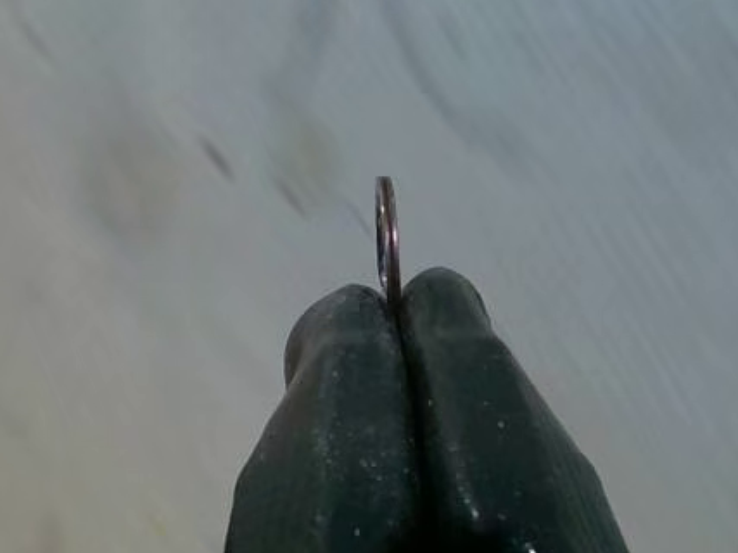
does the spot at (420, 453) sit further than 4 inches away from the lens No
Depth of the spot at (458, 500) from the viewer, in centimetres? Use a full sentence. The estimated depth of the spot at (458, 500) from the camera is 6.0 centimetres.
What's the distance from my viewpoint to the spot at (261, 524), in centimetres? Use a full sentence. From where the picture was taken, the spot at (261, 524) is about 5.7 centimetres away.
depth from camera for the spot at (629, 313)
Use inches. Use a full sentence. Relative to the camera, the spot at (629, 313) sits at a depth of 5.6 inches.
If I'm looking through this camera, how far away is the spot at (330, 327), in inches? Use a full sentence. The spot at (330, 327) appears at a camera distance of 3.2 inches.
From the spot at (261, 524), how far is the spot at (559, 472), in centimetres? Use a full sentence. The distance from the spot at (261, 524) to the spot at (559, 472) is 2.6 centimetres.
